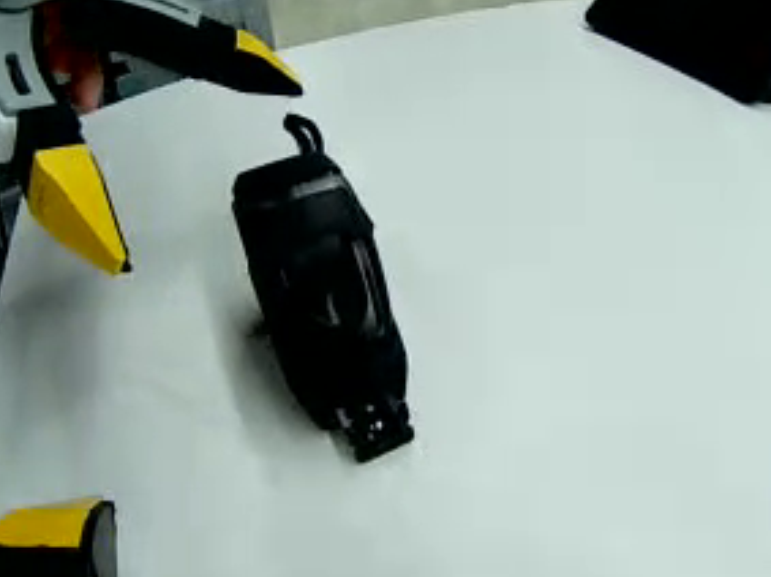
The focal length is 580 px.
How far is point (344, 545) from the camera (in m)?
0.18
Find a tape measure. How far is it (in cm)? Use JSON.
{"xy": [322, 289], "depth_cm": 18.5}
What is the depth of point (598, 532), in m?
0.18
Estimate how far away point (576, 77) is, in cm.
46.6
